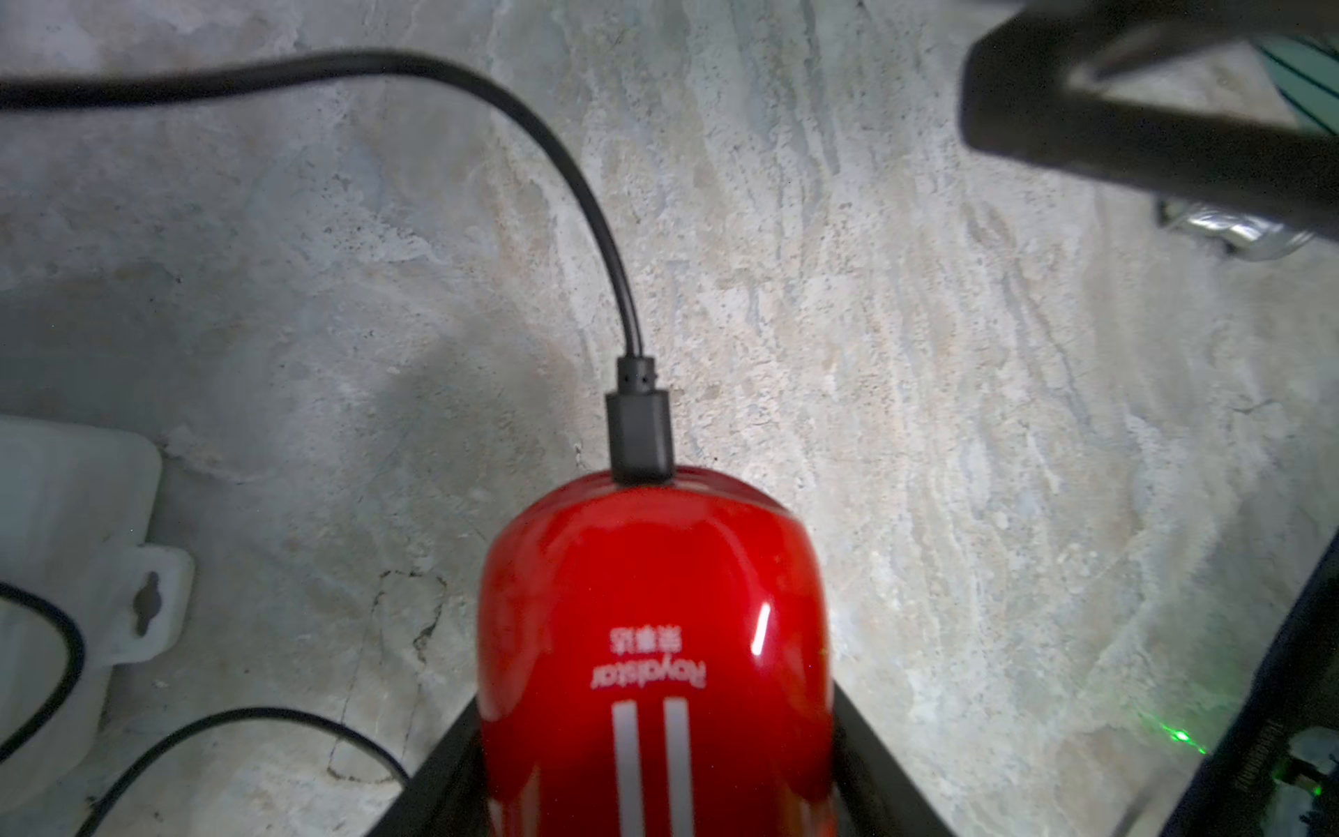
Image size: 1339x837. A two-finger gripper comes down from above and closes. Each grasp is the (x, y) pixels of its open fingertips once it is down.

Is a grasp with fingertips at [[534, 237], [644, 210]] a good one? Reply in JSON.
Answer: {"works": true}

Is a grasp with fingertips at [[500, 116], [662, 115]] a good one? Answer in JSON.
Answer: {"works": false, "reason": "misses"}

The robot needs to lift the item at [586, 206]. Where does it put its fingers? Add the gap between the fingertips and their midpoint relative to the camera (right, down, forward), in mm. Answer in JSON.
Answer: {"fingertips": [[546, 225], [631, 214]], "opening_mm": 28, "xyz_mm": [-23, -63, 152]}

